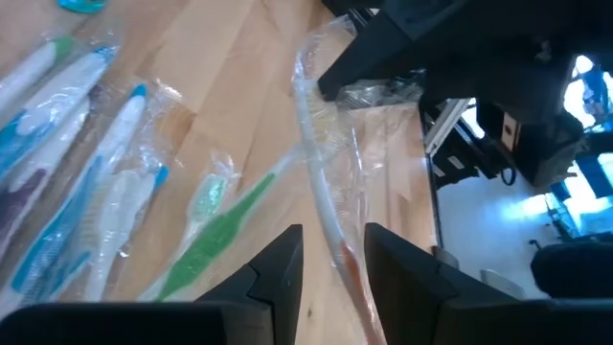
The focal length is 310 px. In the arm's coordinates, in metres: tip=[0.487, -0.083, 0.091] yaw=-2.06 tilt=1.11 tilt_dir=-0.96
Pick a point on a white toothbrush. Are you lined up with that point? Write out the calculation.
White toothbrush: at (29, 72)
Going straight down, the gripper lands at: (208, 282)
Error right in the image: about -0.109 m
Error up in the image: about 0.071 m
Image right, in the arm's axes = (cos(yaw), sin(yaw)) = (cos(-2.06), sin(-2.06)) = (-0.470, -0.883)
Image up, in the arm's axes = (-sin(yaw), cos(yaw)) = (0.883, -0.470)
Move = error right * image right + error up * image up = -0.109 * (-0.470, -0.883) + 0.071 * (0.883, -0.470) = (0.114, 0.063) m
New position = tip + move = (0.487, -0.083) + (0.114, 0.063) = (0.601, -0.020) m
Distance to move = sqrt(0.114^2 + 0.063^2) = 0.130 m
Lined up (within 0.02 m)? 0.130 >= 0.02, so no
